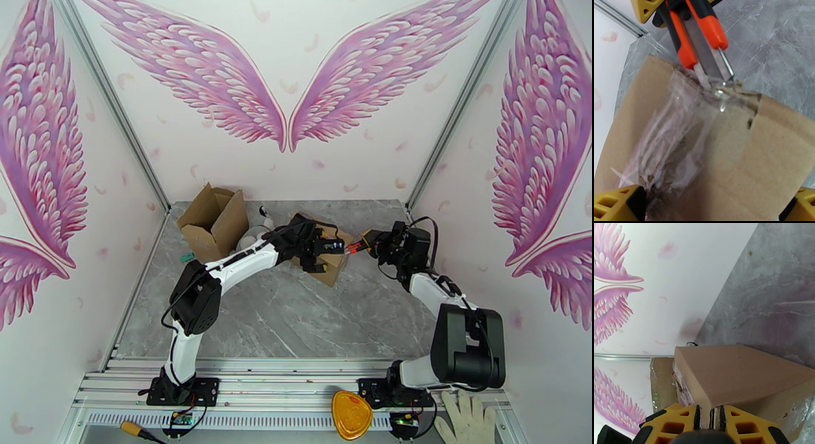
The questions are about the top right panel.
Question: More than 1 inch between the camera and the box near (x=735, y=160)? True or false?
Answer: true

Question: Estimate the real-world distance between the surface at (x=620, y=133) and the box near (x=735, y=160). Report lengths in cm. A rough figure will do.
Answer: 8 centimetres

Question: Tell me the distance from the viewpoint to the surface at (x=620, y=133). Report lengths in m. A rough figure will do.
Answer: 0.11 metres

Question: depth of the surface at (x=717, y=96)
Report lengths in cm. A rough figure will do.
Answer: 8 centimetres

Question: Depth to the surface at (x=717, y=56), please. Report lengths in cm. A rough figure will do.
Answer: 9 centimetres

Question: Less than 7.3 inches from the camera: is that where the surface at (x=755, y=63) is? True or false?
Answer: false

